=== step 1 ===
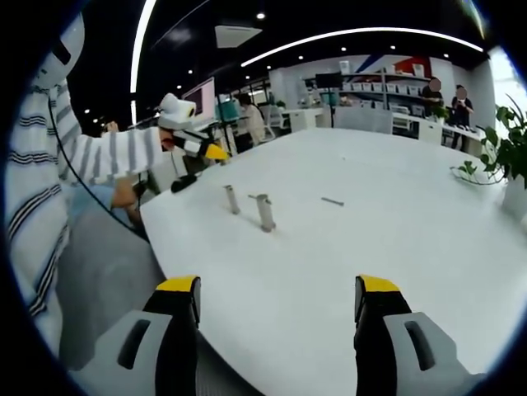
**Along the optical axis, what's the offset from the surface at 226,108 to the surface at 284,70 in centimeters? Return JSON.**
{"result_cm": 284}

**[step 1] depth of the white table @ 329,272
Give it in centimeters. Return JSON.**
{"result_cm": 21}

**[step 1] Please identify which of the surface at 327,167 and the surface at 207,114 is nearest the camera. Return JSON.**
{"result": "surface at 327,167"}

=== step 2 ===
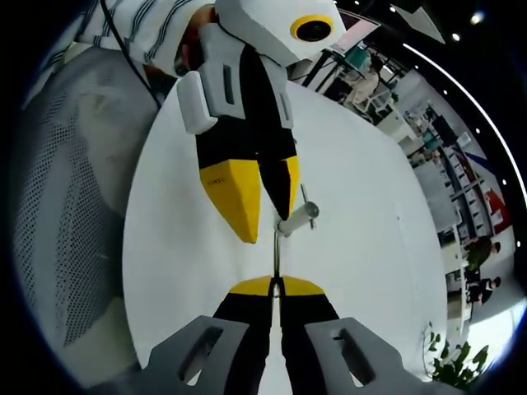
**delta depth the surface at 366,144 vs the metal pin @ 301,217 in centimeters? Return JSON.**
{"result_cm": 33}

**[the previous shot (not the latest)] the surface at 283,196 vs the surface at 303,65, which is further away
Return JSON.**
{"result": "surface at 303,65"}

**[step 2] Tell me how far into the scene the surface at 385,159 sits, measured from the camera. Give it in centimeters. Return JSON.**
{"result_cm": 56}

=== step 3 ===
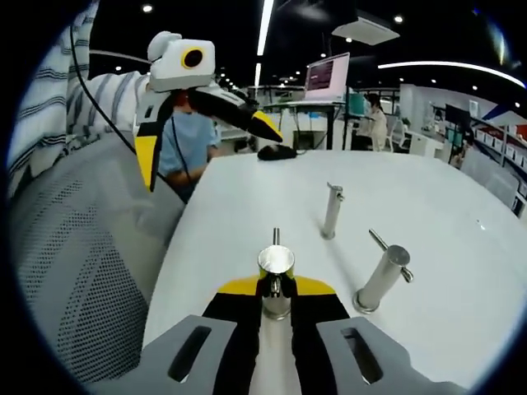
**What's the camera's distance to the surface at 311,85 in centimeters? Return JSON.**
{"result_cm": 76}

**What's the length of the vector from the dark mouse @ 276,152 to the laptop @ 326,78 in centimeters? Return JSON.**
{"result_cm": 53}

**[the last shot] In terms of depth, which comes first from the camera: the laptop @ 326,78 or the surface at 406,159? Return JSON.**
{"result": "surface at 406,159"}

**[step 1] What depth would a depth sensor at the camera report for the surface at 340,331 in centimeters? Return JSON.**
{"result_cm": 14}

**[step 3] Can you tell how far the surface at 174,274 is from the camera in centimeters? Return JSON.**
{"result_cm": 15}

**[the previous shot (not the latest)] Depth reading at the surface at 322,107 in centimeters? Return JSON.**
{"result_cm": 48}

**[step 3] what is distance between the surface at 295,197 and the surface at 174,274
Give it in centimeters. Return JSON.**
{"result_cm": 21}

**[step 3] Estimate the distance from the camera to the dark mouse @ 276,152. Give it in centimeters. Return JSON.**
{"result_cm": 46}

